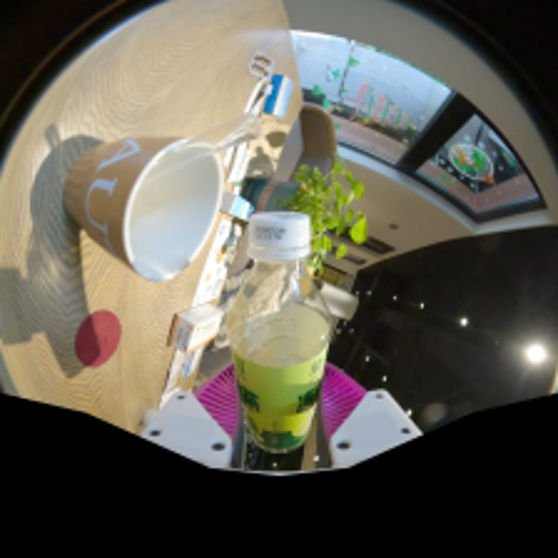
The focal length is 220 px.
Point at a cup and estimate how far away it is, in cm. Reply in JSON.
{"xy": [118, 183], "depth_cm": 7.3}
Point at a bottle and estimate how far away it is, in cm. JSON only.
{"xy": [280, 327], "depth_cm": 9.1}
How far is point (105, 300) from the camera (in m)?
0.204
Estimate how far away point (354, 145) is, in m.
1.502
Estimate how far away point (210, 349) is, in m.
1.334
